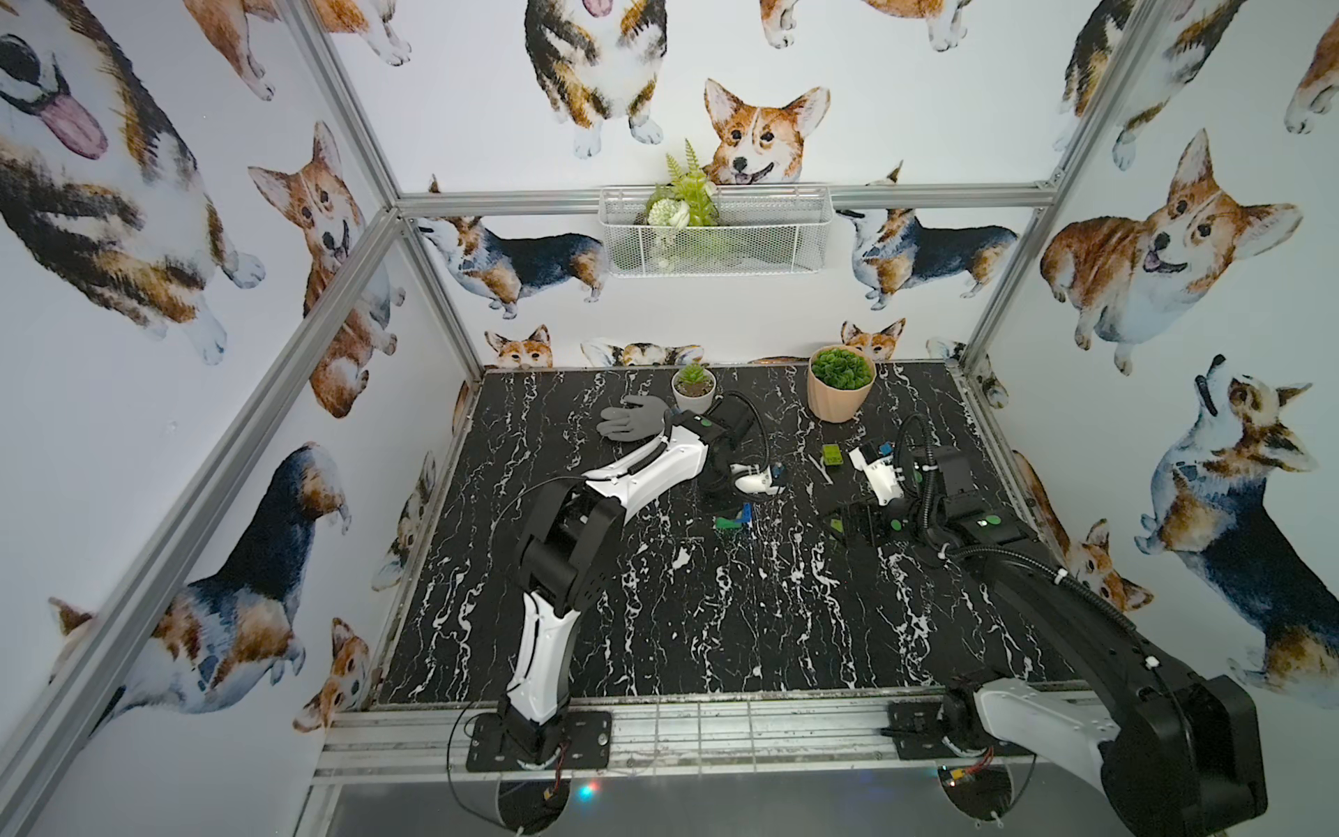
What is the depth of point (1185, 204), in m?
0.73
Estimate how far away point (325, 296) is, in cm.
76.1
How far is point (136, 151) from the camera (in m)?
0.51
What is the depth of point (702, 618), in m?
0.87
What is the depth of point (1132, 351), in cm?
82.8
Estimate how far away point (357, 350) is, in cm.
84.4
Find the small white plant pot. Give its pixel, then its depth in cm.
(693, 387), 109.5 cm
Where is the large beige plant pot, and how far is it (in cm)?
(841, 377), 106.7 cm
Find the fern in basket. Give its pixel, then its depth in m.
(684, 213), 0.834 m
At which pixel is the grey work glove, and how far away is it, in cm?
(631, 423), 109.7 cm
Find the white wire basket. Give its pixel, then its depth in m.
(761, 227), 0.859 m
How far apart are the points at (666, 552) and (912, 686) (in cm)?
44.8
